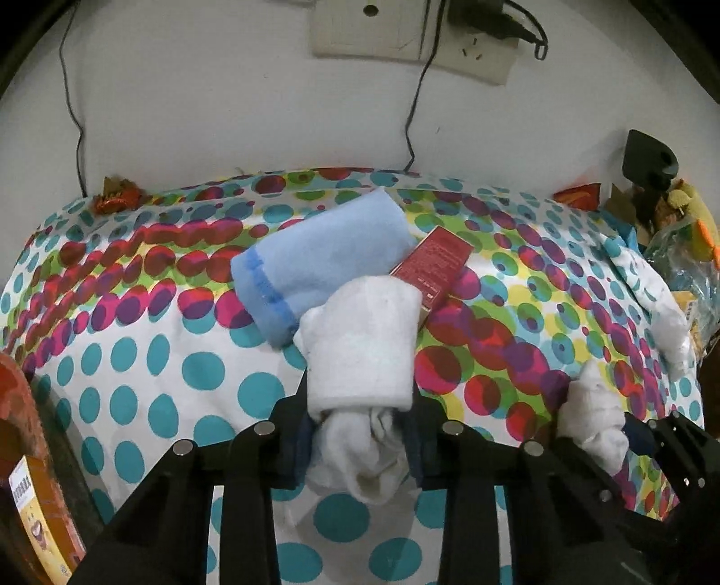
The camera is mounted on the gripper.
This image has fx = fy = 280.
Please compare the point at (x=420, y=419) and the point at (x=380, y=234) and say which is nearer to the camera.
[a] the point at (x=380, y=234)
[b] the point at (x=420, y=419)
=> [b]
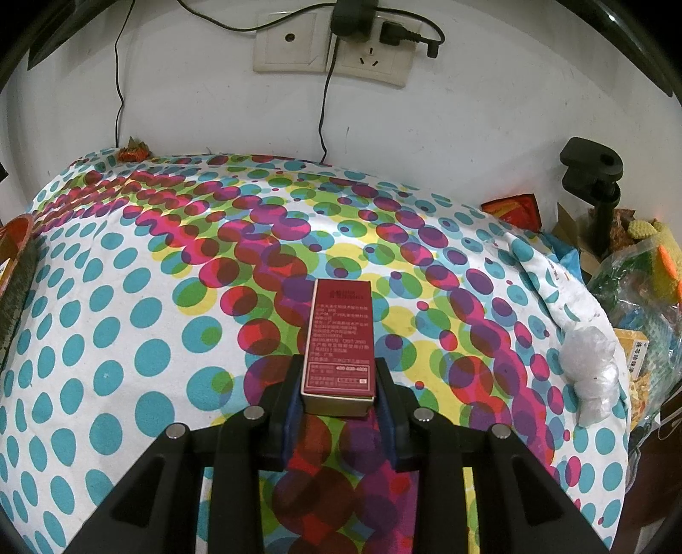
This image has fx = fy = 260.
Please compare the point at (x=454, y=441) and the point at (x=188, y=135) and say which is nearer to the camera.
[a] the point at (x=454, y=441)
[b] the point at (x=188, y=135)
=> [a]
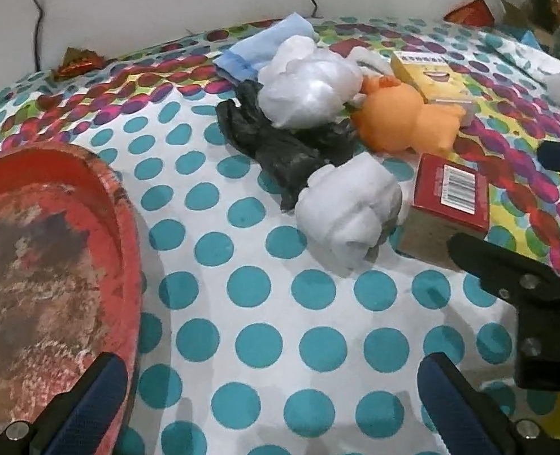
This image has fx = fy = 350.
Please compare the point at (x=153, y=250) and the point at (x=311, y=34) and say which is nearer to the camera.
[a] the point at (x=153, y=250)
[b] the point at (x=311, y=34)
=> [a]
